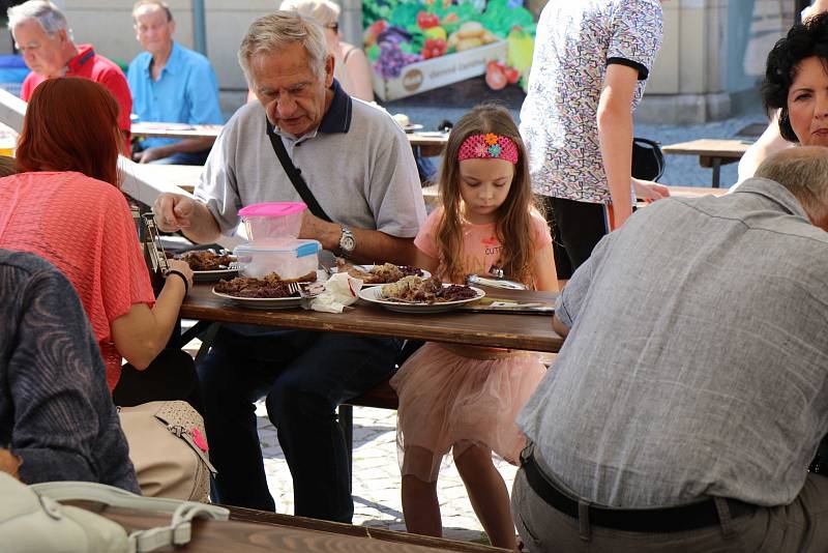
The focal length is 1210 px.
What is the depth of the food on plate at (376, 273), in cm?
357.8
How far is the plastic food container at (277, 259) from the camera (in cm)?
347.5
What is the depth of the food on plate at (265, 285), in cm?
337.5
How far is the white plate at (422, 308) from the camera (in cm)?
321.1
